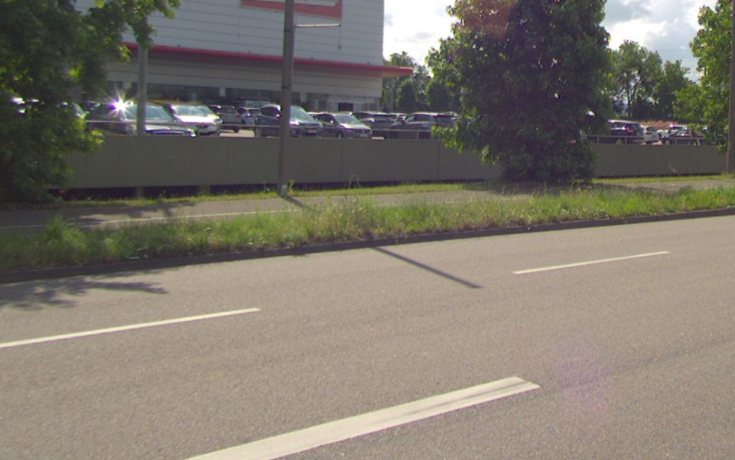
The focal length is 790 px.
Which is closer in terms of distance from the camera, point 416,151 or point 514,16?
point 514,16

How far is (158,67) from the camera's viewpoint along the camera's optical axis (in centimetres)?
7392

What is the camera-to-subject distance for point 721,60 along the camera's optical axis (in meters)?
27.1

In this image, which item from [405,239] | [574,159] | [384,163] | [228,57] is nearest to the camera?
[405,239]

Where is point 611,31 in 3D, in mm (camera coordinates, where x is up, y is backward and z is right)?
(4813, -19101, 6183)

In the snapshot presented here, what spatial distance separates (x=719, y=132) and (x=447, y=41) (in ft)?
44.2

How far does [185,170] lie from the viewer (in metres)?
21.5

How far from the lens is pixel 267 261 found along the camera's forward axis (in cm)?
971

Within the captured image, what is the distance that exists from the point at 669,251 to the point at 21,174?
33.8 ft

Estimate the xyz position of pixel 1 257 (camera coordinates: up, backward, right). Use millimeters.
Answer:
(-236, -8977, -3780)

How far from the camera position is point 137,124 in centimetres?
2105

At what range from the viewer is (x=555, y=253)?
998 centimetres

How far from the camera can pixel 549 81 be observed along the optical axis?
18.9 meters

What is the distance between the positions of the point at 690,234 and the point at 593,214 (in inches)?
82.0

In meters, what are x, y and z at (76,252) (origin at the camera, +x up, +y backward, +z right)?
(-0.20, -9.24, -3.13)

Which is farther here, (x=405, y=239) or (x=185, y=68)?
(x=185, y=68)

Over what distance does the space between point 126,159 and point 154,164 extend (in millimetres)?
703

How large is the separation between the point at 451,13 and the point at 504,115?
3.23 meters

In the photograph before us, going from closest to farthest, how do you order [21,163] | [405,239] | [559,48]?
[405,239]
[21,163]
[559,48]

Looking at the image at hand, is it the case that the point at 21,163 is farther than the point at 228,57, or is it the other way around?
the point at 228,57

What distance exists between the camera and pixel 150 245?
31.6 feet

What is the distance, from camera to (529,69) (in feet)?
64.7

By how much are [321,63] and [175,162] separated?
56876mm
